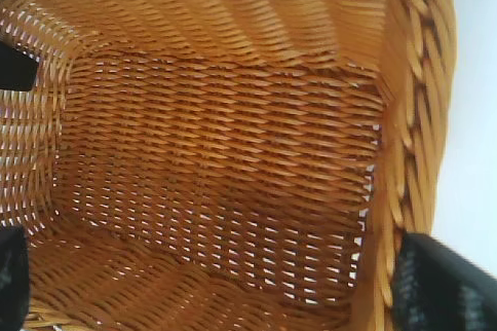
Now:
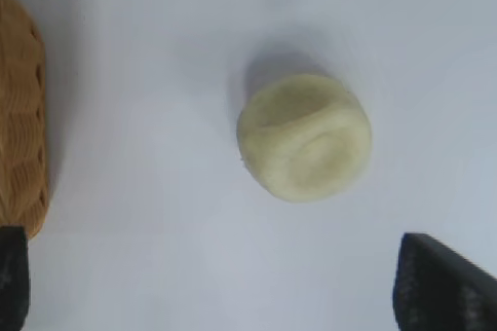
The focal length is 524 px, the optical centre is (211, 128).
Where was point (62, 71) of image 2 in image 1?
hidden
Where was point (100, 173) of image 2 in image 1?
hidden
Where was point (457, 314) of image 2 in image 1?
on the gripper
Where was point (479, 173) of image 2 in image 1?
out of view
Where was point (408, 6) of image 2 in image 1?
out of view
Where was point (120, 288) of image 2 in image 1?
out of view
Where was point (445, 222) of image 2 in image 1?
out of view
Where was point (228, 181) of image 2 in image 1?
out of view
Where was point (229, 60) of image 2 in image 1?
out of view
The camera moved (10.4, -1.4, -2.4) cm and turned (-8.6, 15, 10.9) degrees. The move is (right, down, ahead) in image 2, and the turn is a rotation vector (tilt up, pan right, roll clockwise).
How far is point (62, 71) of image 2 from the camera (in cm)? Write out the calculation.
Match in image 1: hidden, so can't triangulate
Depth ~ 29.0 cm
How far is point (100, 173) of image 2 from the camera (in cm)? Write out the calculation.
Match in image 1: hidden, so can't triangulate
Depth ~ 29.4 cm
